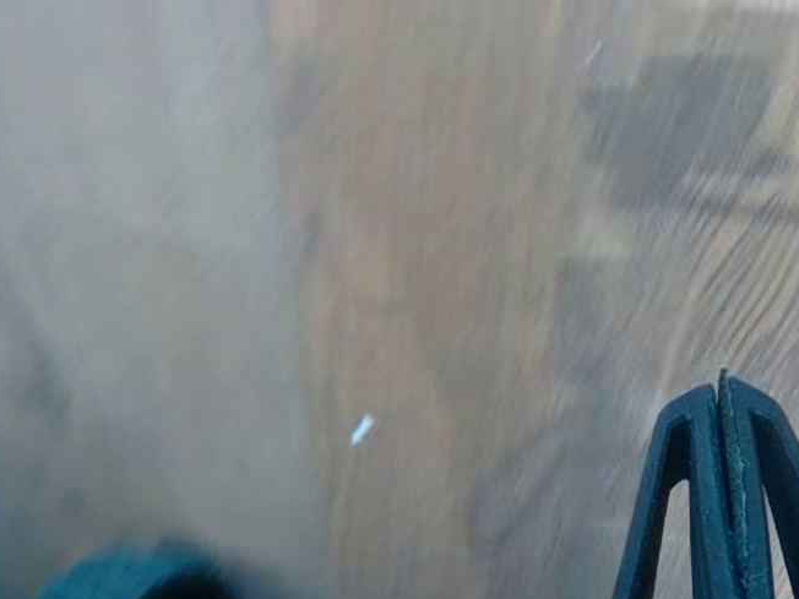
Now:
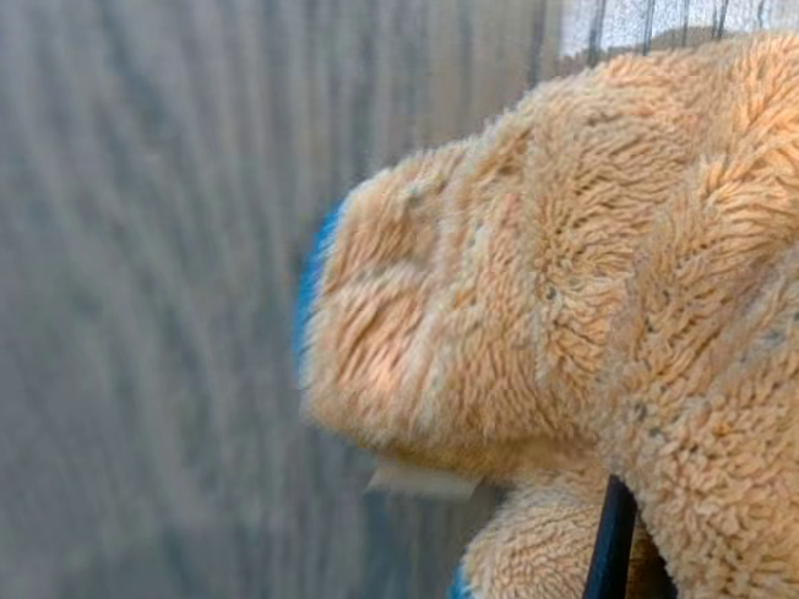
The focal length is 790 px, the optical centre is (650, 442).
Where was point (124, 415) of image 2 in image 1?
out of view
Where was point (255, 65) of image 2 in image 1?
out of view
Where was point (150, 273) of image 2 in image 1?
out of view
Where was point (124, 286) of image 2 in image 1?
out of view
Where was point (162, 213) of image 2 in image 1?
out of view
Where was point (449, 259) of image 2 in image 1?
out of view
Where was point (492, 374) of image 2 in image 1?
out of view
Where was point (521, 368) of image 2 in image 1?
out of view
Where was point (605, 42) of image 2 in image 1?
out of view
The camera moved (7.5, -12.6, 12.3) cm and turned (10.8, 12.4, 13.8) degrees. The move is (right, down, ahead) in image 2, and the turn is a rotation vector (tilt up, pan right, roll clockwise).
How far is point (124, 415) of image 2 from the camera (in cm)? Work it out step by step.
Match in image 1: out of view, so can't triangulate
Depth by eye: about 14.8 cm
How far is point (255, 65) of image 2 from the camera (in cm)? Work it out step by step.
Match in image 1: out of view, so can't triangulate
Depth by eye: about 12.8 cm
